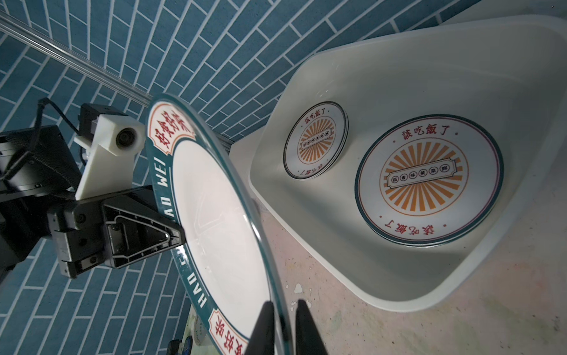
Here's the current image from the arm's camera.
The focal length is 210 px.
distance between the surface at (92, 43) and the surface at (182, 335)	88.7 centimetres
the surface at (535, 260) to the surface at (535, 274) straight line	1.4 centimetres
the surface at (535, 260) depth from viewpoint	21.9 centimetres
distance camera to the surface at (202, 47)	55.2 centimetres
camera-to-surface at (535, 274) distance	21.6 centimetres
front-most of the surface at (479, 216), the surface at (92, 43)	the surface at (479, 216)
